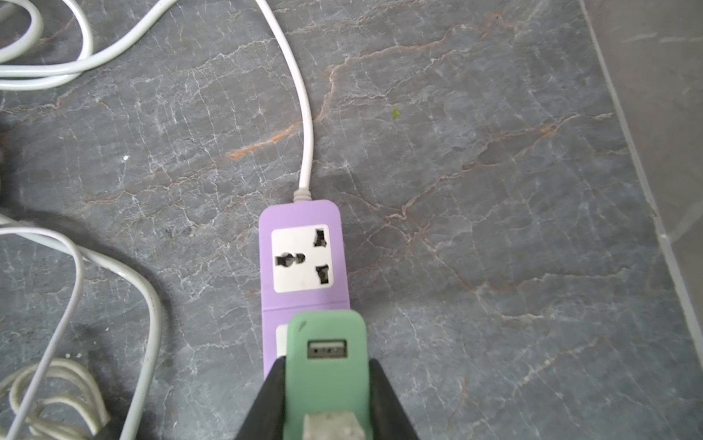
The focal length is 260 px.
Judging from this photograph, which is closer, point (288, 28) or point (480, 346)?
point (480, 346)

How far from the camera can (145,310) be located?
6.38 inches

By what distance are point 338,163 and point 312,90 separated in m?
0.062

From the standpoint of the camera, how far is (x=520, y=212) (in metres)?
0.190

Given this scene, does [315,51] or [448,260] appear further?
[315,51]

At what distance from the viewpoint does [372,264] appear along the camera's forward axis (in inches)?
6.92

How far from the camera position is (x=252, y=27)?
21.7 centimetres

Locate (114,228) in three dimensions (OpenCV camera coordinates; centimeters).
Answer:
(-17.2, 0.6, 17.3)

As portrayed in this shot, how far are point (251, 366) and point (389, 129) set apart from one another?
0.597 feet

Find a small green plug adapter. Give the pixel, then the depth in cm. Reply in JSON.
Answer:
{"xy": [326, 372], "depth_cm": 7.6}

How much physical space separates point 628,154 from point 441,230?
14.9 centimetres

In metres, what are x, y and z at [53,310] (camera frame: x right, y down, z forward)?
(-0.204, 0.058, 0.159)

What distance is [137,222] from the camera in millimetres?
175

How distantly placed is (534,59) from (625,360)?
207 mm

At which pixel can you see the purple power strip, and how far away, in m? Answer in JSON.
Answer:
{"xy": [302, 252], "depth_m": 0.147}

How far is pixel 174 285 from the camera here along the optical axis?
16.7cm

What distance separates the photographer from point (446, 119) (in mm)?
205

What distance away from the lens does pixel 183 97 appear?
199mm
